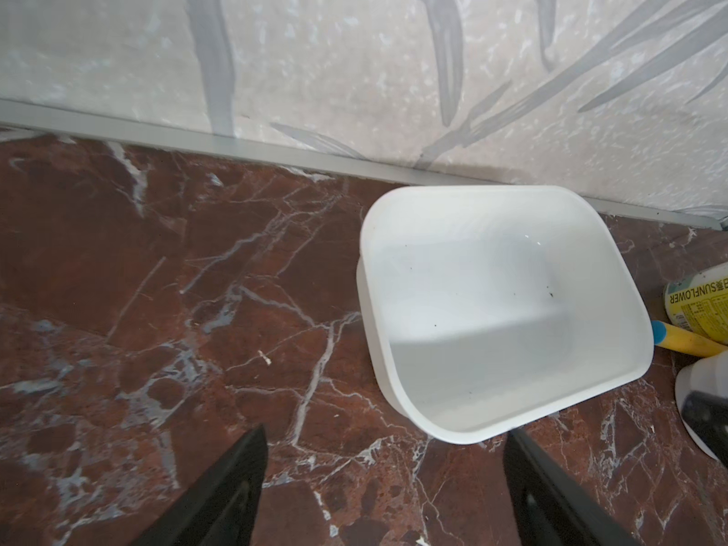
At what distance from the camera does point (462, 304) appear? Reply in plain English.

The depth is 279 mm.

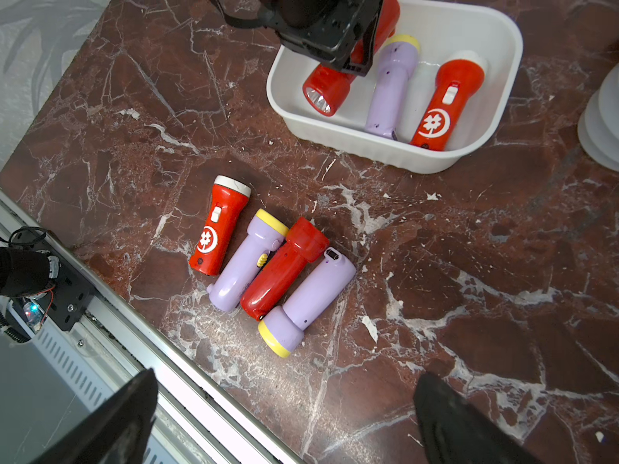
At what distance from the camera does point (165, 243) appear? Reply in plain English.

The depth is 360 mm.

